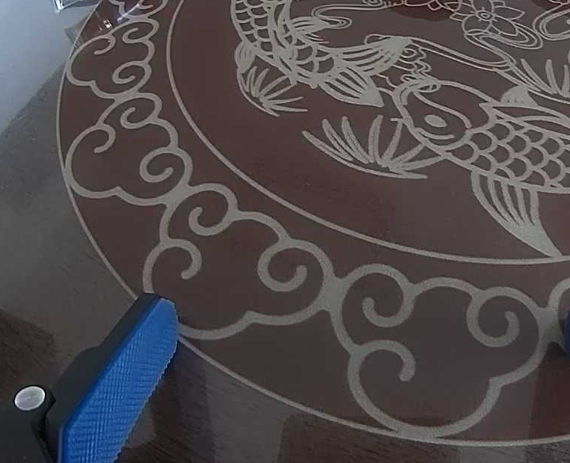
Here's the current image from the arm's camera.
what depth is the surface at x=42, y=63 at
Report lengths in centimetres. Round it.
20 cm from the camera.
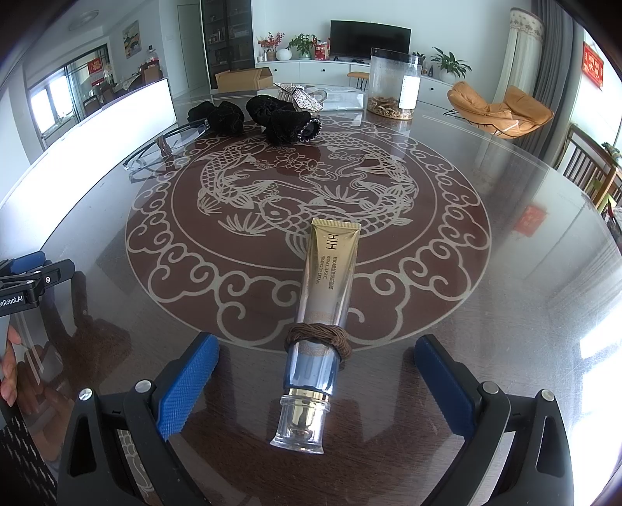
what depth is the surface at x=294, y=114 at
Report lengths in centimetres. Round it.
21 cm from the camera.
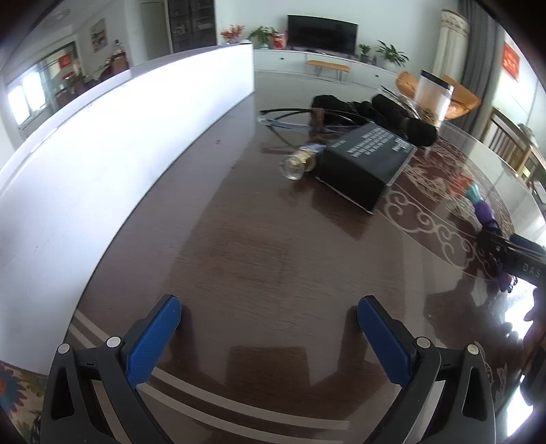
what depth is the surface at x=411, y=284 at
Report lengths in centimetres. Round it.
12 cm from the camera.
